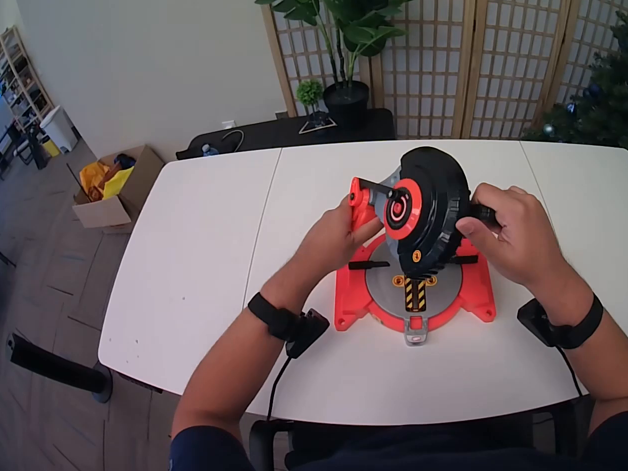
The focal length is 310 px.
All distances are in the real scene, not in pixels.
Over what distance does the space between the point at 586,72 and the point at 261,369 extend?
1.575m

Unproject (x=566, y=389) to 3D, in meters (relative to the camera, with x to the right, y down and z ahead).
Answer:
(0.396, 0.273, 0.331)

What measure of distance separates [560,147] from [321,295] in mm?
669

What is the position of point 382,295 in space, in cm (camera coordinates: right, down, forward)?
(10.2, 9.2, 45.3)

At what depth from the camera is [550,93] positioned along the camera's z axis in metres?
0.967

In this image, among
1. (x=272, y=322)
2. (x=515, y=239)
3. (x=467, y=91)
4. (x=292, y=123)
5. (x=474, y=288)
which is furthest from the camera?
(x=292, y=123)

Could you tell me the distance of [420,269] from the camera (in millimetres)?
278

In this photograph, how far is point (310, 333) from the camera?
1.280 feet

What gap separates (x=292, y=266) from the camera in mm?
374

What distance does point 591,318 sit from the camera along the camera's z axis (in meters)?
0.209

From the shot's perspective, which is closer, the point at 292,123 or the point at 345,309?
the point at 345,309

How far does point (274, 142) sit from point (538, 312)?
116.5 centimetres

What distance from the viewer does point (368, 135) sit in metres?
1.363

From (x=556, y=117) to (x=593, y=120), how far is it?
40.4cm

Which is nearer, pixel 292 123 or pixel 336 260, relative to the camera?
pixel 336 260

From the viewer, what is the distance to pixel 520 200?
22.8 cm

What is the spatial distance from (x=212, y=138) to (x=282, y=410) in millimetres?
1306

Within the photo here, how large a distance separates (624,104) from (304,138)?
3.829 feet

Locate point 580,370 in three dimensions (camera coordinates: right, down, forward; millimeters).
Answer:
(292, 167, 227)

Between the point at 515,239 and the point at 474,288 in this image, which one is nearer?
the point at 515,239

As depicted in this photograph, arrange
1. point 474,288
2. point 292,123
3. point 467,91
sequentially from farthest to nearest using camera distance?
point 292,123 > point 467,91 > point 474,288

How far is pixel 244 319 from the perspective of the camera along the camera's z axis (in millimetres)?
348

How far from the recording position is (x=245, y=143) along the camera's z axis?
1.322 meters
